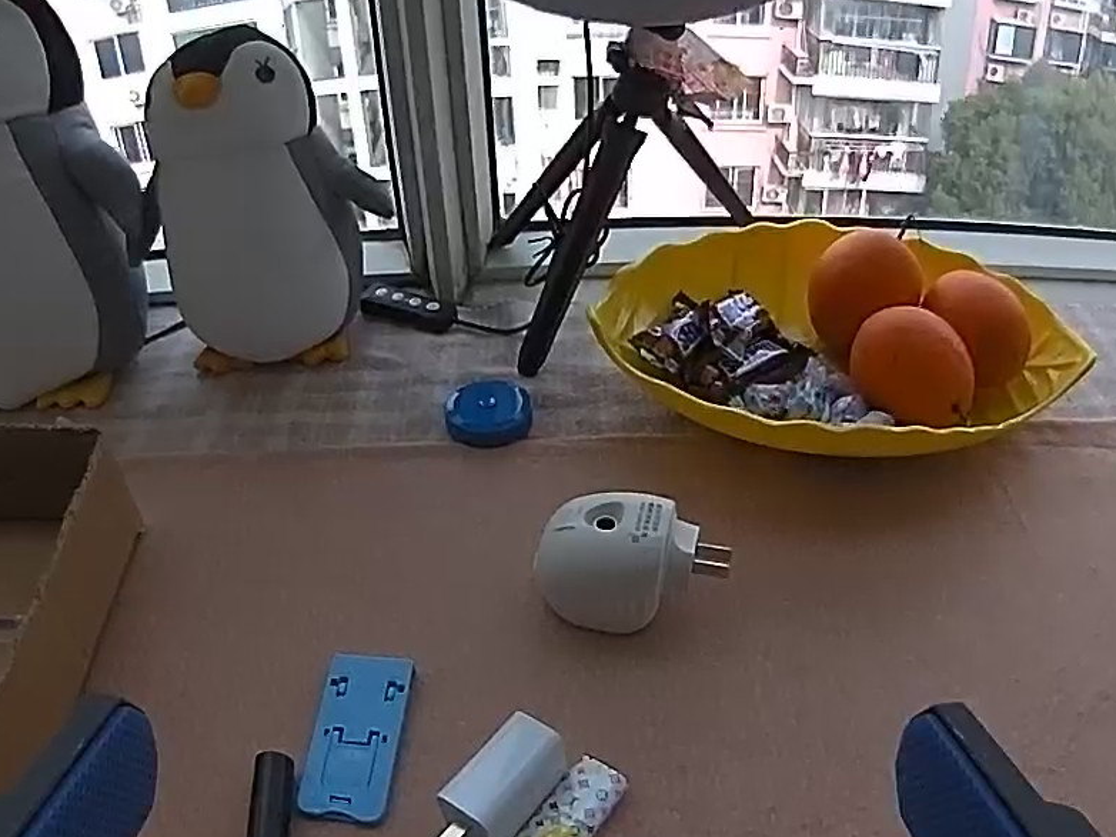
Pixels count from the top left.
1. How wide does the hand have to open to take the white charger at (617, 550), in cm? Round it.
7 cm
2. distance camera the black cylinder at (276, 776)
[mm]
321 mm
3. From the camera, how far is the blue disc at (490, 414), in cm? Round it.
48 cm
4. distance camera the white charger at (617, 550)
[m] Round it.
0.36 m
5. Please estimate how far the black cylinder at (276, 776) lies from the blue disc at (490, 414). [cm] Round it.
23 cm
